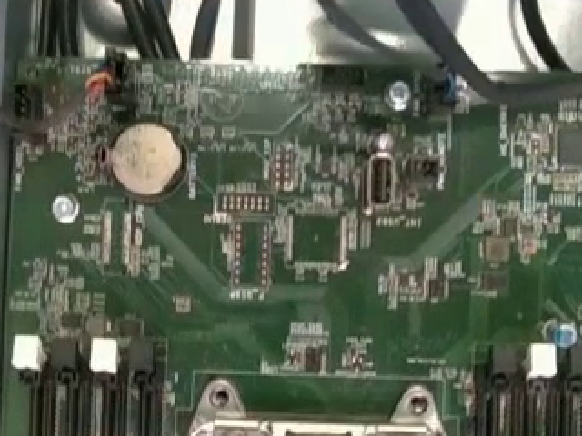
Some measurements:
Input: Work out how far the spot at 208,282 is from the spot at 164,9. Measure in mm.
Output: 86 mm
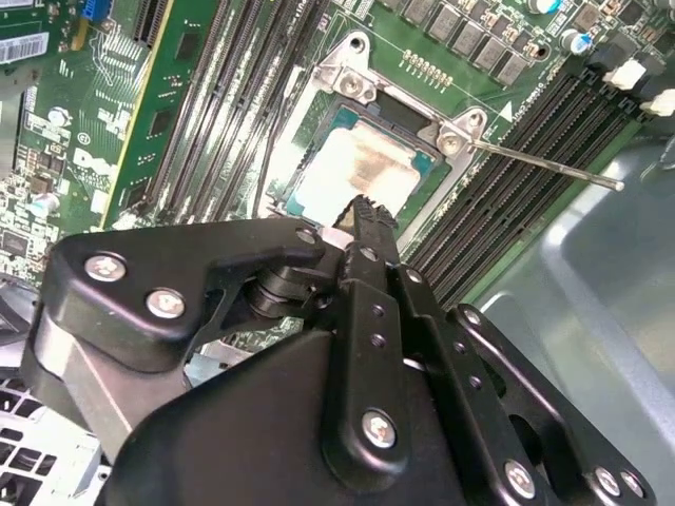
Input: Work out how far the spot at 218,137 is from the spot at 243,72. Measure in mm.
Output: 29 mm
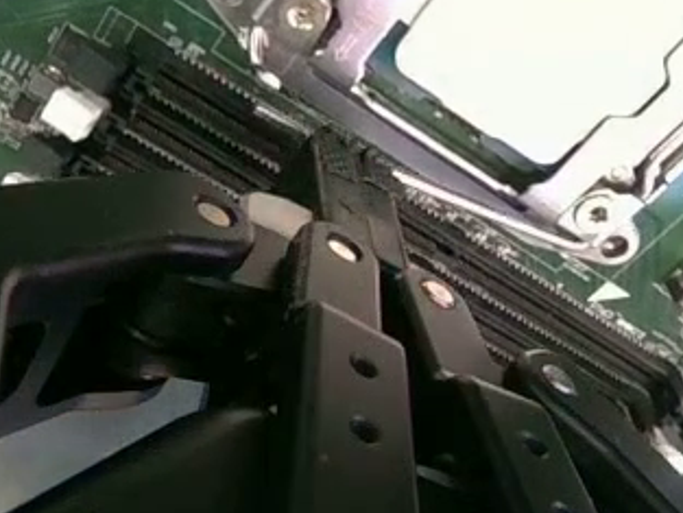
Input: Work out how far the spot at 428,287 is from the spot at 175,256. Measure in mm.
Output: 42 mm
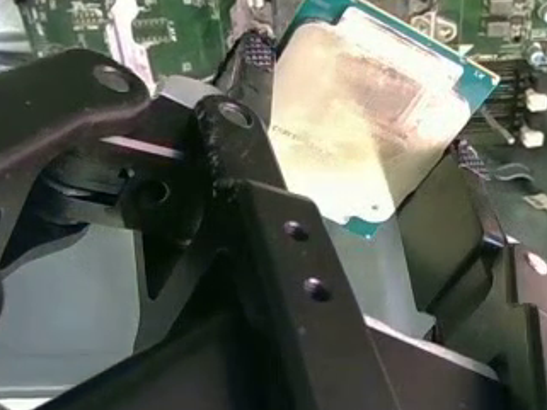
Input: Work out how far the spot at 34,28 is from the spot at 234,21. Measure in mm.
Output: 92 mm
